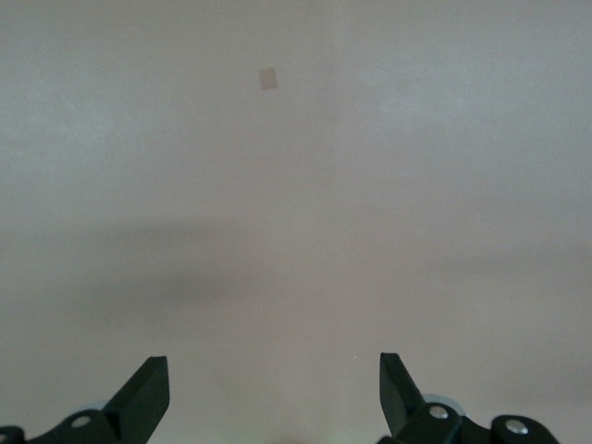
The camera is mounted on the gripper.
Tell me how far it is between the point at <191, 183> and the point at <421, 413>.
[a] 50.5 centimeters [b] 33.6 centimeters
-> a
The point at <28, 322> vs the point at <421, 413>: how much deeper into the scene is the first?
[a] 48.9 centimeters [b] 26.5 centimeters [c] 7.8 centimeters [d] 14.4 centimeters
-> a
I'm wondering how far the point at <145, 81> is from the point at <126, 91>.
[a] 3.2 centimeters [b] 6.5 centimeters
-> a
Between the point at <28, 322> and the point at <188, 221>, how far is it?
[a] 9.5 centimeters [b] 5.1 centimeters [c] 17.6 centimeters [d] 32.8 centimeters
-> d
